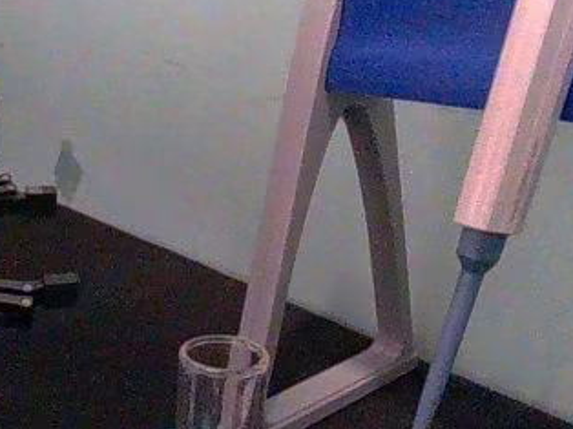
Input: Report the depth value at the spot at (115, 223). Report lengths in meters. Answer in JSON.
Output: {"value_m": 0.796}
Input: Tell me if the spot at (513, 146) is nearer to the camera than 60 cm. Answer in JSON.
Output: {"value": true}
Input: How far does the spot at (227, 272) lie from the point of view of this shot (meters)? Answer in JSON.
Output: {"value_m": 0.676}
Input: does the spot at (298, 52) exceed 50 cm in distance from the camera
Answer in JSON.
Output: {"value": false}
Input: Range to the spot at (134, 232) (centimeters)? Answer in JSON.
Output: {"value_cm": 77.2}
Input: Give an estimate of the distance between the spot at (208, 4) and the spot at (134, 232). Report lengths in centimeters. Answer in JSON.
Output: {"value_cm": 27.1}
